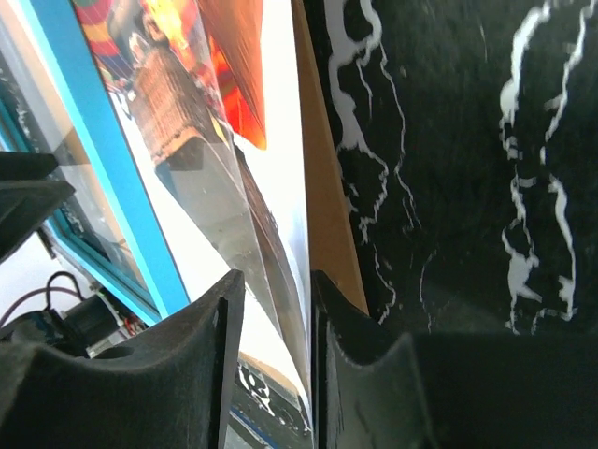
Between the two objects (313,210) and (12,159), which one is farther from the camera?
(12,159)

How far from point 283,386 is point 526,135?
24.5 cm

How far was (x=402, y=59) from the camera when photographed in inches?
4.49

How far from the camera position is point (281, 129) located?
145 millimetres

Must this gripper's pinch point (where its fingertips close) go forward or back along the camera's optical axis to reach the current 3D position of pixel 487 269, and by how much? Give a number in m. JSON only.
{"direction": "back", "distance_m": 0.020}

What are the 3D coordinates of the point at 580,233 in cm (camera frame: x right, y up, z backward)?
(7.2, -0.2, -10.4)

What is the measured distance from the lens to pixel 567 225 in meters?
0.106

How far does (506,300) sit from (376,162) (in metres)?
0.061

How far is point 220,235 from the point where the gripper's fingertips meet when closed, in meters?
0.086

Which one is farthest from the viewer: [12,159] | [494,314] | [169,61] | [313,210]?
[12,159]

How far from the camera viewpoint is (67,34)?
8.82 inches

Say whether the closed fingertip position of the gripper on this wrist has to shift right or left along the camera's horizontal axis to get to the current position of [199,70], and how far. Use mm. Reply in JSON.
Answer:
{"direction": "left", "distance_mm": 32}

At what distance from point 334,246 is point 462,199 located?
0.184ft

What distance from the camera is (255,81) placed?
0.145 meters

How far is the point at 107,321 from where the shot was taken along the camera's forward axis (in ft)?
1.754

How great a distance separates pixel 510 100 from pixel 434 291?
7.3 centimetres

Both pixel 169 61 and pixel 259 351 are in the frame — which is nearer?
pixel 169 61

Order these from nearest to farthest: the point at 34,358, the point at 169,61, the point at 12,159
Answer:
the point at 34,358 < the point at 169,61 < the point at 12,159

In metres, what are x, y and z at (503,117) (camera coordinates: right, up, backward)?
(0.052, 0.027, -0.103)

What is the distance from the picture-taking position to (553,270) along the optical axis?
0.114 metres

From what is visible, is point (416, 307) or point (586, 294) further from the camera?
point (416, 307)

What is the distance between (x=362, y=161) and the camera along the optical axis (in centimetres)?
14.2

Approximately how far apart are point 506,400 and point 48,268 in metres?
0.921

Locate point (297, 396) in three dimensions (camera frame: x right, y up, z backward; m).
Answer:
(-0.001, -0.121, -0.283)

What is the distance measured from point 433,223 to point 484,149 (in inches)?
1.24

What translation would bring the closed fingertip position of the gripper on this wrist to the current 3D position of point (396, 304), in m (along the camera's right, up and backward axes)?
(0.050, -0.014, -0.018)

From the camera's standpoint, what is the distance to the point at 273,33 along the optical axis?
0.421 ft
